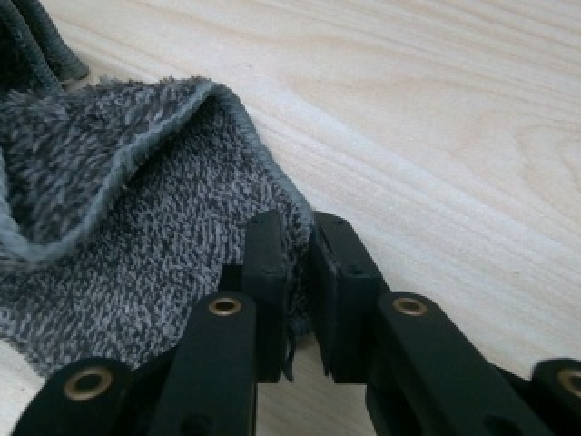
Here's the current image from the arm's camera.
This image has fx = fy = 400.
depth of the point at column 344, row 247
8.0 cm
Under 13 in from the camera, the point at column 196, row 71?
yep
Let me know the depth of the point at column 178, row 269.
9.1 cm
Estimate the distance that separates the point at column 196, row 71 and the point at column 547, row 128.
11.9 cm
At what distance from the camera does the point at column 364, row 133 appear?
13.1 cm
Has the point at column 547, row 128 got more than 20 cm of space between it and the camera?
nope
